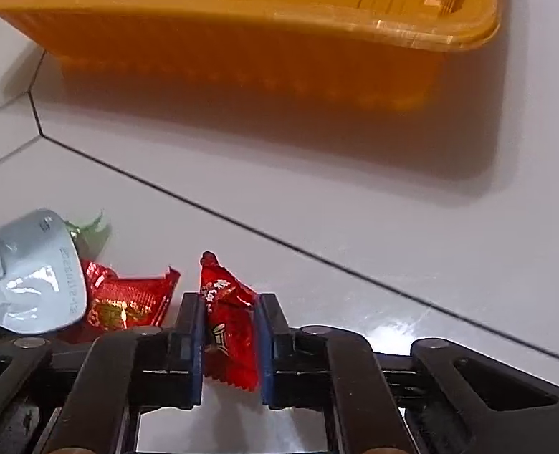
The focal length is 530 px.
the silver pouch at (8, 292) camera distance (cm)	18.3
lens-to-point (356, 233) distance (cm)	20.0
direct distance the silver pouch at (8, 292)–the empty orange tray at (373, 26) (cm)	16.0
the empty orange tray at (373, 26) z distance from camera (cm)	15.8
